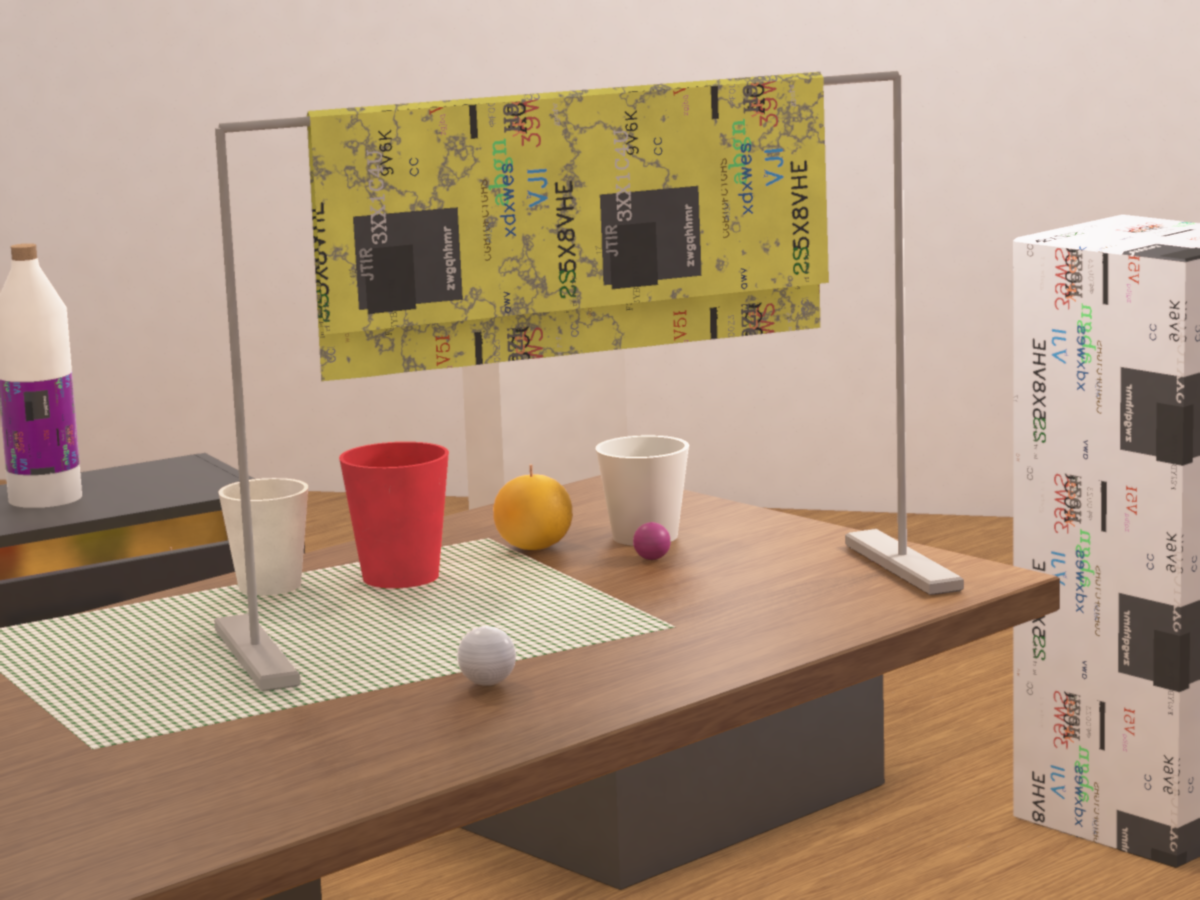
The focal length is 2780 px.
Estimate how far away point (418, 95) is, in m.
5.649
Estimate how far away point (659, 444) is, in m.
2.400
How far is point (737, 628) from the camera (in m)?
2.126
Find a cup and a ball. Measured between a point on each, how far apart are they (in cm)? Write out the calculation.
Cup: pixel (397, 510), depth ≈ 223.8 cm
Ball: pixel (486, 656), depth ≈ 199.2 cm
Gap across the image ≈ 12.8 cm
Depth gap = 223.8 - 199.2 = 24.6 cm
Total distance = sqrt(gap across the image^2 + depth gap^2) = sqrt(12.8^2 + 24.6^2) = 27.7 cm
